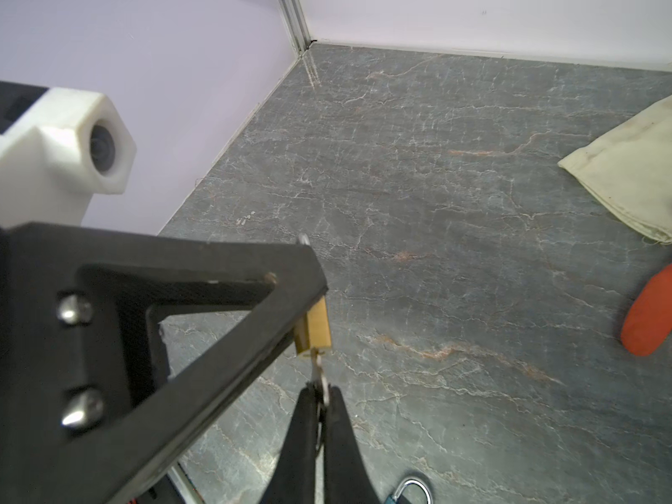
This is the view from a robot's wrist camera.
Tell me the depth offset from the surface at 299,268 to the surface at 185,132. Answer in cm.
Roughly 43.4 centimetres farther from the camera.

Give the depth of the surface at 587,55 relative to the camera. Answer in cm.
The surface at 587,55 sits about 42.4 centimetres away.

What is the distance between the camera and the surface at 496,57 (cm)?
Its depth is about 46.9 centimetres.

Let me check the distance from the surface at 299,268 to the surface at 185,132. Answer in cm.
~56.4 centimetres

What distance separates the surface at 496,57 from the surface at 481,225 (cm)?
~29.9 centimetres

